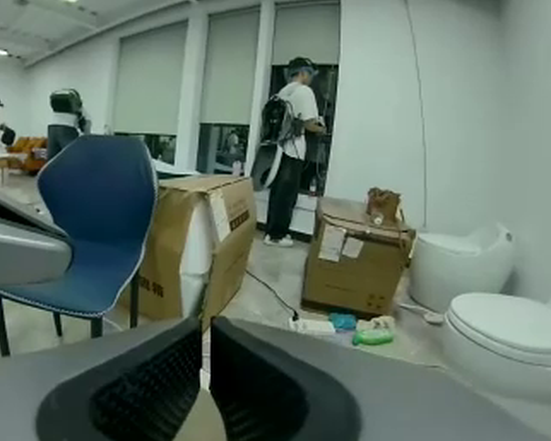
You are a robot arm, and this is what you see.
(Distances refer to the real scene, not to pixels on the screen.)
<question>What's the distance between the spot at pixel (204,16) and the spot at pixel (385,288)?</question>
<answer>3.54 metres.</answer>
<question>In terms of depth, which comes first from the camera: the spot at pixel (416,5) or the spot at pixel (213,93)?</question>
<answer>The spot at pixel (416,5).</answer>
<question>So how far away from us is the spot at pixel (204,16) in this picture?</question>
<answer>2.66 metres.</answer>
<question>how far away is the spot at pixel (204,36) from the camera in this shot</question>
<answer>2.77 metres.</answer>
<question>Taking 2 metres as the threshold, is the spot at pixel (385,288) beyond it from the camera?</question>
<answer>No.</answer>
